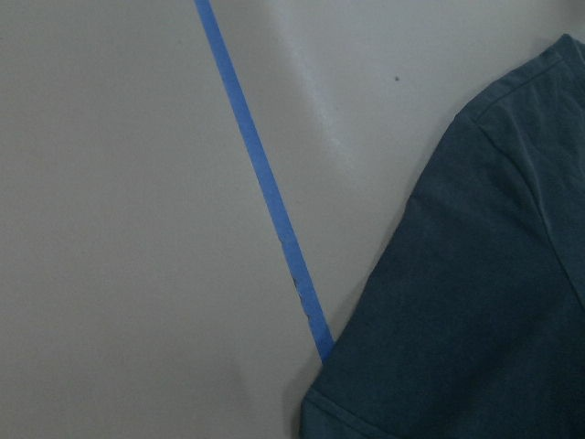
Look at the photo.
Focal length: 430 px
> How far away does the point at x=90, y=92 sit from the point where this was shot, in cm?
25.8cm
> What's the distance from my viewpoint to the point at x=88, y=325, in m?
0.209m
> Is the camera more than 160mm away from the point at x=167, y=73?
yes
